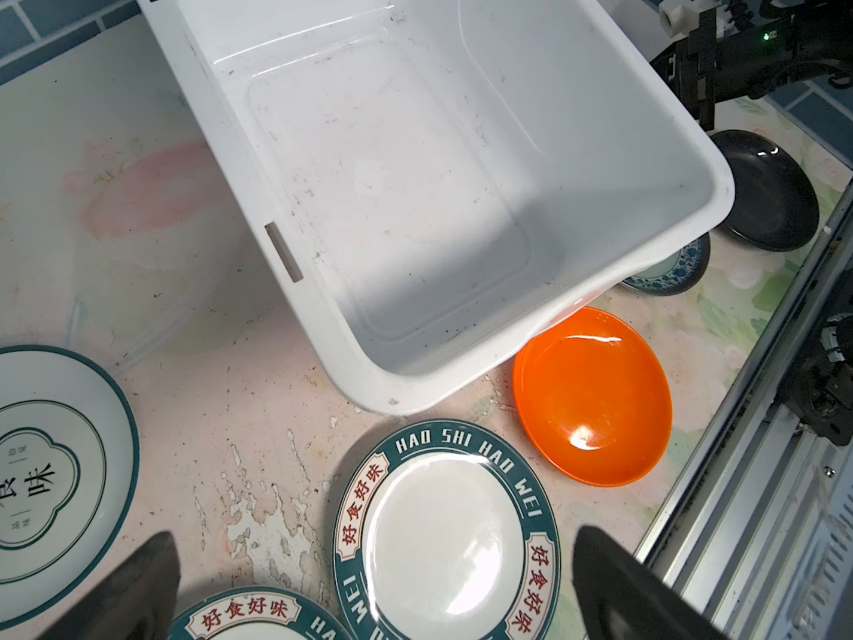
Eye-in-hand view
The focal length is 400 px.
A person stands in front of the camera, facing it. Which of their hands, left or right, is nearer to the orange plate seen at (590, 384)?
left

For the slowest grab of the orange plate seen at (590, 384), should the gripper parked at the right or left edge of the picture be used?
left

